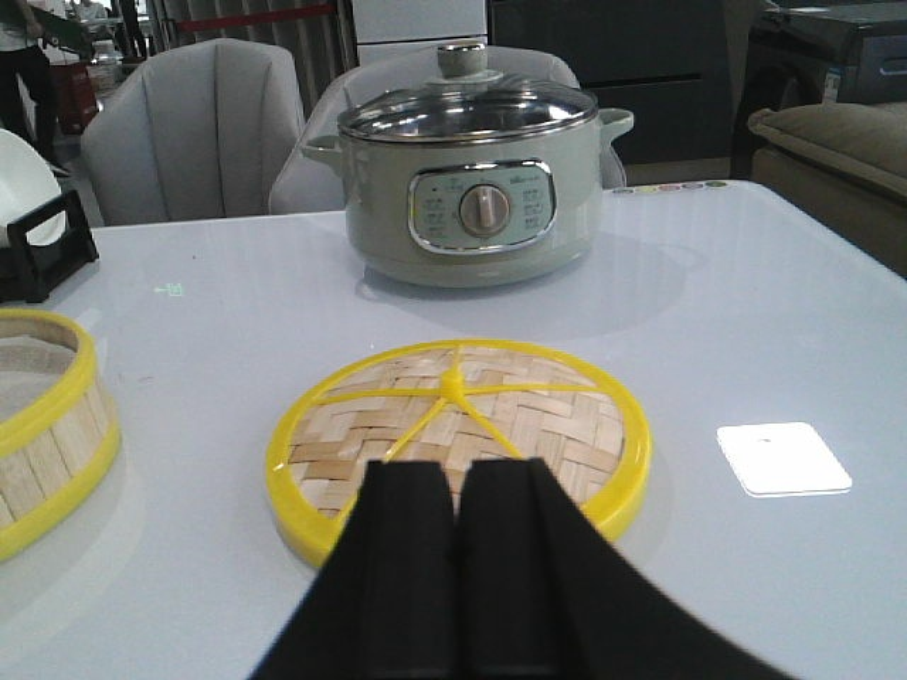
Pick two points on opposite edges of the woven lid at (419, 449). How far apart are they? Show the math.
Physical size ~ 21.7 cm
Edge pixels: (265, 463), (649, 430)
Size in the image = sqrt((649 - 265)**2 + (463 - 430)**2) = 385 px
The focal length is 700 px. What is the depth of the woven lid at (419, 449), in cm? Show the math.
Distance from the camera = focal length * physical size / size in the image = 700 * 21.7 / 385 = 39.5 cm
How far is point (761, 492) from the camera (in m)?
0.37
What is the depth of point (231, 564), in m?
0.35
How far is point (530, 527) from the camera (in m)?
0.10
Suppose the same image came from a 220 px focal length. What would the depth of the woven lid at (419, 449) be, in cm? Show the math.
Distance from the camera = focal length * physical size / size in the image = 220 * 21.7 / 385 = 12.4 cm
